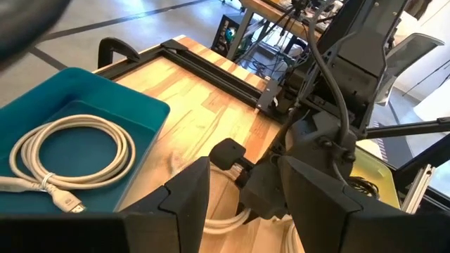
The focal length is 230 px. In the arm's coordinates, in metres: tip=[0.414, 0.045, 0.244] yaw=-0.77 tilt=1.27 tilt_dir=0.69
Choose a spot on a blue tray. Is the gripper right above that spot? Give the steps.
Blue tray: pixel (75, 93)
Spot straight below the gripper: below the picture
Offset right in the picture ≈ -0.229 m
Offset up in the picture ≈ 0.284 m
Picture right, in the arm's axes = (cos(yaw), sin(yaw)) = (cos(-0.77), sin(-0.77)) = (0.718, -0.696)
Picture up, in the arm's axes = (-sin(yaw), cos(yaw)) = (0.696, 0.718)
Move = offset right × picture right + offset up × picture up = -0.229 × (0.718, -0.696) + 0.284 × (0.696, 0.718) = (0.033, 0.363) m
Goal = tip + move = (0.414, 0.045) + (0.033, 0.363) = (0.447, 0.408) m
Distance to move = √(0.033² + 0.363²) = 0.364 m
Lined up (within 0.02 m)? 0.364 ≥ 0.02, so no
